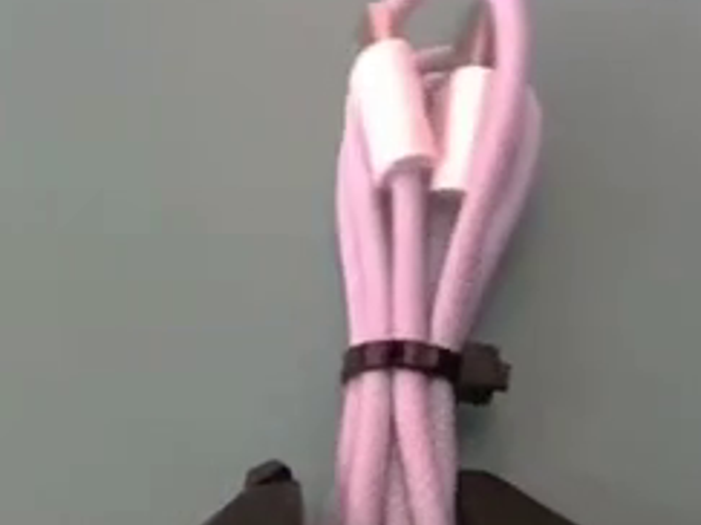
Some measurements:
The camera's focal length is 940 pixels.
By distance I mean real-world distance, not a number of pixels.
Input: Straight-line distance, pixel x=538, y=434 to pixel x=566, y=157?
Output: 3.5 cm
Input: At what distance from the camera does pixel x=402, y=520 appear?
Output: 9.1 cm
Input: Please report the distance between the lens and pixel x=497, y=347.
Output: 11.1 cm
